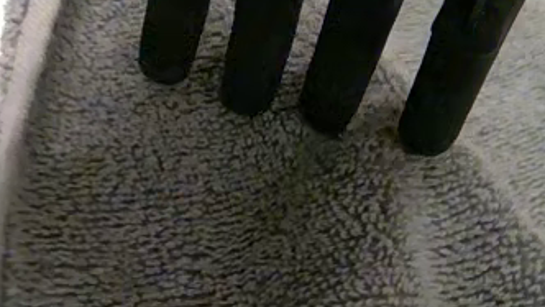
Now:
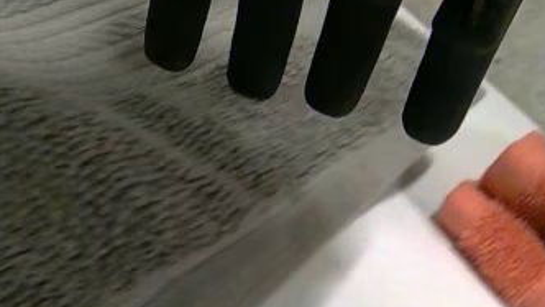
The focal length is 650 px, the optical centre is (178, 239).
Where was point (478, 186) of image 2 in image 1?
out of view
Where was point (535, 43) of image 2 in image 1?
out of view
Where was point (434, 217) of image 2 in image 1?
out of view
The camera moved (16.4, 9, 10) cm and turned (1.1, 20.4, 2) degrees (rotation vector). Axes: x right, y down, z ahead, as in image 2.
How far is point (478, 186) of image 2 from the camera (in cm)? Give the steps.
Same point in image 1: out of view, so can't triangulate
Estimated depth ≈ 24.2 cm
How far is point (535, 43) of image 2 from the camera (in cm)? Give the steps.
Same point in image 1: out of view, so can't triangulate
Estimated depth ≈ 54.7 cm
